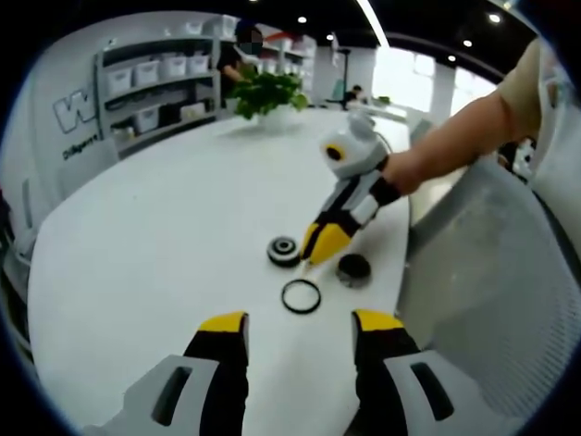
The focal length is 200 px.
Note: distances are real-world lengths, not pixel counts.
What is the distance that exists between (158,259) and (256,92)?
71.3cm

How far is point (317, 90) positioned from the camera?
4.088m

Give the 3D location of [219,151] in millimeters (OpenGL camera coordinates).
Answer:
(-245, 230, -624)

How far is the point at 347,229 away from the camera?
8.27 inches

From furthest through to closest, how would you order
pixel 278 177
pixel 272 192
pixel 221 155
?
pixel 221 155, pixel 278 177, pixel 272 192

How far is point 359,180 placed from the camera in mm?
245

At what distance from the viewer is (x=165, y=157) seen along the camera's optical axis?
2.089ft

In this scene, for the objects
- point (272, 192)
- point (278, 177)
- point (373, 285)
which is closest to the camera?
point (373, 285)

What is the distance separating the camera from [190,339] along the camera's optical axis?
16.3 centimetres

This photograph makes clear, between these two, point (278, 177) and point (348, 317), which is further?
point (278, 177)

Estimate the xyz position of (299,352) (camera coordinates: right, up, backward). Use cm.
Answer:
(0.8, -13.2, -16.1)

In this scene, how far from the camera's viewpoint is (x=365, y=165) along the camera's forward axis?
0.220 meters

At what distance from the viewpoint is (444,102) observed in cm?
297.8

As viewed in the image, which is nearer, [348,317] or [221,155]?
[348,317]

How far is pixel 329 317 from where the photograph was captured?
0.191 metres

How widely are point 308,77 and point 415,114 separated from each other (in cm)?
266.0

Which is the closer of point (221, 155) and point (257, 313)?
point (257, 313)

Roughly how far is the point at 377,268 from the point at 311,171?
0.303m

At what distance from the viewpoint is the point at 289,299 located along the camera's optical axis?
211mm

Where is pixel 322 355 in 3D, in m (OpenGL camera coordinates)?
(0.030, -0.134, -0.158)

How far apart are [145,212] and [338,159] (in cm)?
39.8

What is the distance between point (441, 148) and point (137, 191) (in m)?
0.681

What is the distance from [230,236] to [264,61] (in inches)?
134.06
